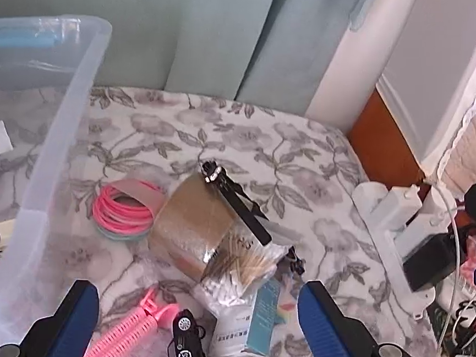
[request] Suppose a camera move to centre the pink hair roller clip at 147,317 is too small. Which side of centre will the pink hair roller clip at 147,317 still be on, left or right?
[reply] left
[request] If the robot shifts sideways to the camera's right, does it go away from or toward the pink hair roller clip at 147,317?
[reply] away from
